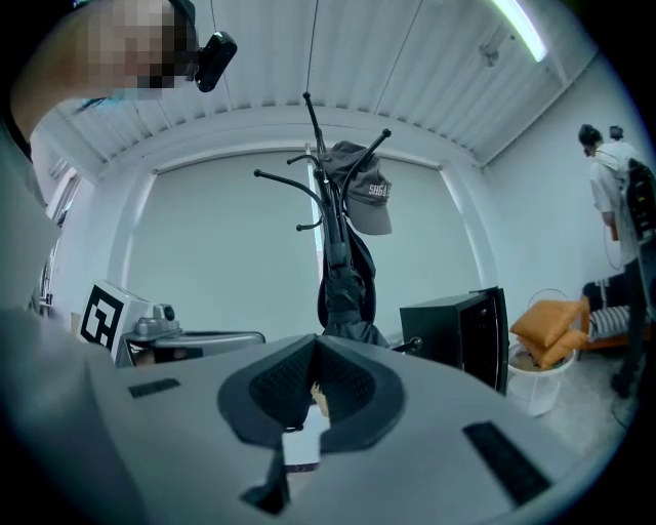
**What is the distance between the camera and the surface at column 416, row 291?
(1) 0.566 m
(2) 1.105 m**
(2) 1.105 m

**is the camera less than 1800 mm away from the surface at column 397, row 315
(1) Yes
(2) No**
(1) Yes

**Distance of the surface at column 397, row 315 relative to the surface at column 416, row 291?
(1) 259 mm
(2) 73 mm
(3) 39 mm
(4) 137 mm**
(1) 259 mm

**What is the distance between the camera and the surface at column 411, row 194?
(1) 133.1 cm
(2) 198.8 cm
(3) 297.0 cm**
(1) 133.1 cm

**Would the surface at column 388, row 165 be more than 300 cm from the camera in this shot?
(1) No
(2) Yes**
(1) No

